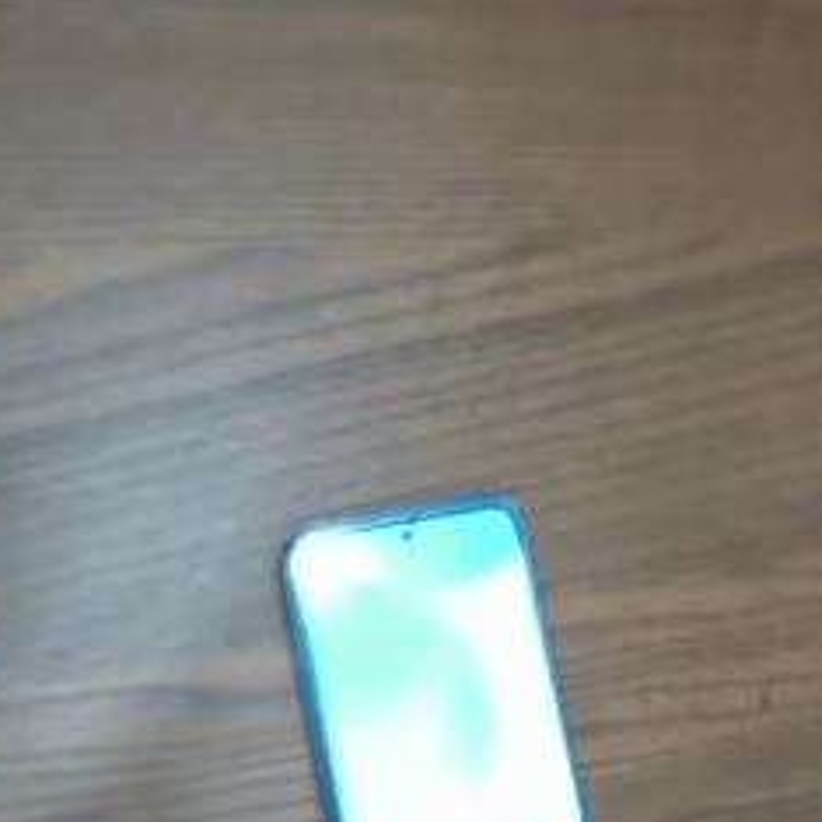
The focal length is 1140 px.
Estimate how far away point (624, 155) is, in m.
0.412
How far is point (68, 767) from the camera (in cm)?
29.7
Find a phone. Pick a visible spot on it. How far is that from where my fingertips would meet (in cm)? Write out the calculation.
Where the fingertips would meet: pixel (389, 786), depth: about 9.5 cm
Phone: pixel (424, 666), depth: about 33.0 cm
Forward = object depth - fingertip depth = 33.0 - 9.5 = 23.5 cm
Right of the fingertips: about 0.8 cm
Down from the fingertips: about 4.8 cm
Straight-line distance = sqrt(forward^2 + right^2 + down^2) = sqrt(23.5^2 + 0.8^2 + 4.8^2) = 24.0 cm
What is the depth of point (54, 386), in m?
0.320
